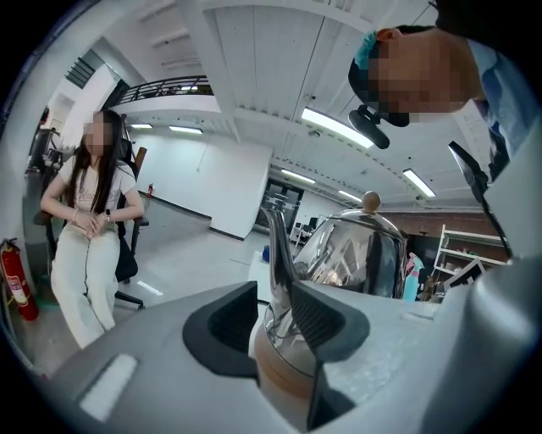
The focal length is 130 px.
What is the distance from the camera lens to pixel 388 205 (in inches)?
160.31

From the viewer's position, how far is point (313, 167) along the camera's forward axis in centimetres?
390.5

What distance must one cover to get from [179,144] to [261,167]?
2.72 metres

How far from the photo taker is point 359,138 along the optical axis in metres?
1.51

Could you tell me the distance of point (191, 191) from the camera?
3.24m

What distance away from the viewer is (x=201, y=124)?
290.9 cm

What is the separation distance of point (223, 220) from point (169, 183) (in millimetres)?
2062

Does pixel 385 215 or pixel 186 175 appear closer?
pixel 186 175

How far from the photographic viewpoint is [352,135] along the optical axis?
1.51 metres

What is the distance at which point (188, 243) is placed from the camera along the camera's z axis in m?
2.11

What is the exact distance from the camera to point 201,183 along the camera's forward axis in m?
3.26

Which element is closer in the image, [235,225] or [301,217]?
[235,225]

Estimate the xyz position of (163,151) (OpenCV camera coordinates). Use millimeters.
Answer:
(-3472, -2144, 3041)

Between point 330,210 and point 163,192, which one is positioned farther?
point 330,210

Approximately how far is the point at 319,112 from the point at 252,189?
96.72 inches

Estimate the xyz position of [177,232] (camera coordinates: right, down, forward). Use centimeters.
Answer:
(-192.2, 27.2, 220.6)

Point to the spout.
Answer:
[278,246]

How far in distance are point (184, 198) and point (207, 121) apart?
2.25 meters
